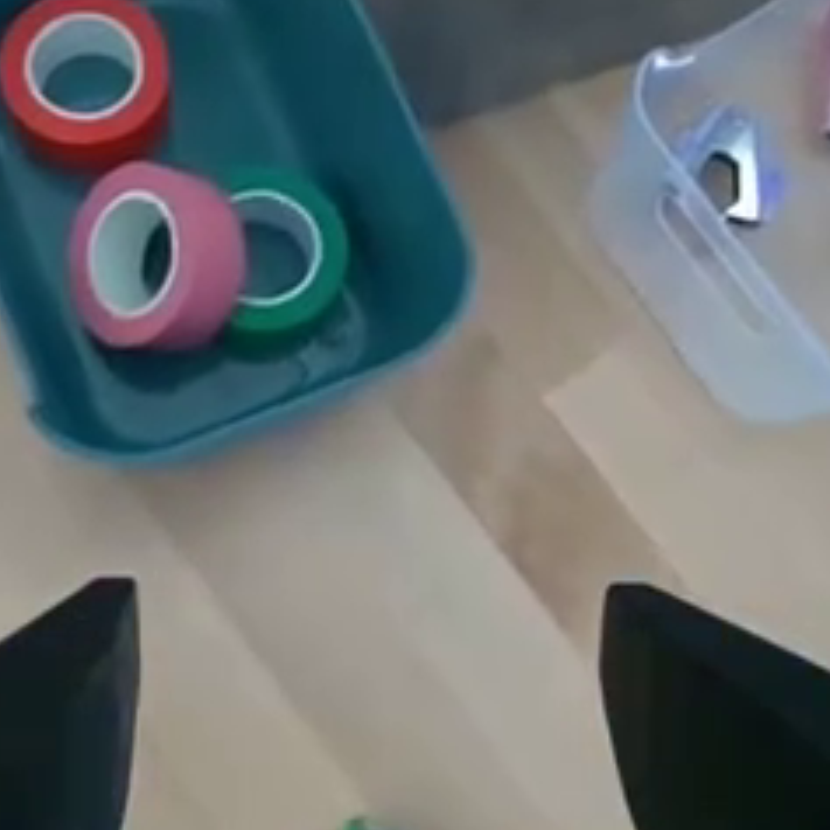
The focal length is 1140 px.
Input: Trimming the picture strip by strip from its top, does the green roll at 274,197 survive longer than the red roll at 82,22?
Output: yes
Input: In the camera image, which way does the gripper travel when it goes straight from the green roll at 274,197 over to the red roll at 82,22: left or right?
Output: left
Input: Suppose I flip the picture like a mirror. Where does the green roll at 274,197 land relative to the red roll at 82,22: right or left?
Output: left
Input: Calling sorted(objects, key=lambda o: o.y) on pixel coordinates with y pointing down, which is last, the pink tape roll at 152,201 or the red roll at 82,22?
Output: the pink tape roll
